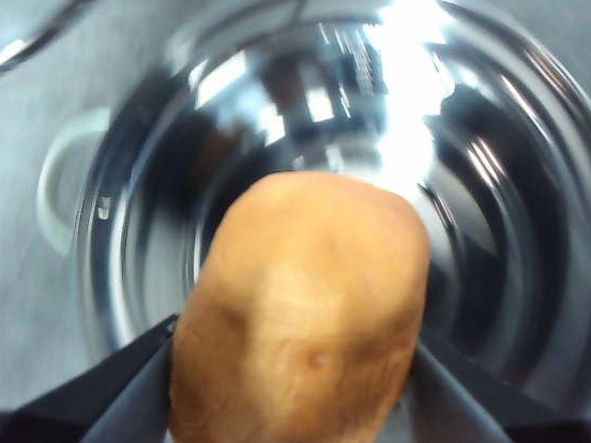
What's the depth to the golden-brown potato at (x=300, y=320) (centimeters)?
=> Around 8.3 centimeters.
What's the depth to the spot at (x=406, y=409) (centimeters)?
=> Around 10.2 centimeters.
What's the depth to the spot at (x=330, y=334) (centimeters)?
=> Around 8.3 centimeters.
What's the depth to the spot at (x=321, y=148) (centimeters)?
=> Around 28.5 centimeters.
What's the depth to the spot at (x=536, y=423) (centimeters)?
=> Around 6.7 centimeters.
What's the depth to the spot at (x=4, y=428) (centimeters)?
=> Around 5.5 centimeters.
